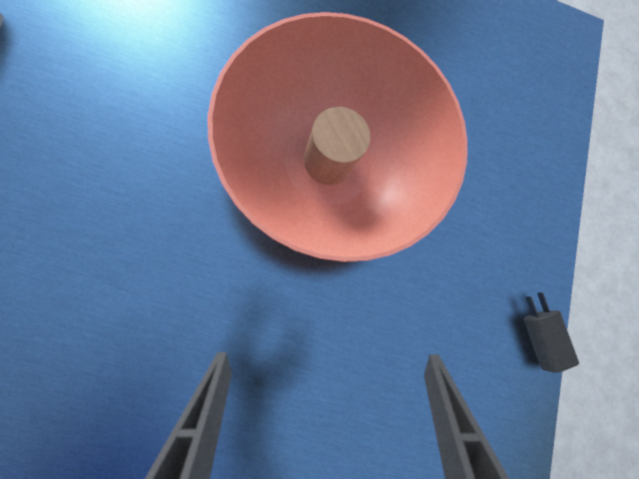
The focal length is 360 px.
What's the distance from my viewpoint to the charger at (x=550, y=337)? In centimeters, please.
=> Its depth is about 31.0 cm.
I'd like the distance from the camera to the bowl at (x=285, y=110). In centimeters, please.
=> 31.7 cm from the camera.
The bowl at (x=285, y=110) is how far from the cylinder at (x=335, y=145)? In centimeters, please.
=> I'd say 7.7 cm.
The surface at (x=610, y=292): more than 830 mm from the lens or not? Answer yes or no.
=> Yes.
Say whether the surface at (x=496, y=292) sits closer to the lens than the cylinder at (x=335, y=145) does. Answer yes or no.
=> No.
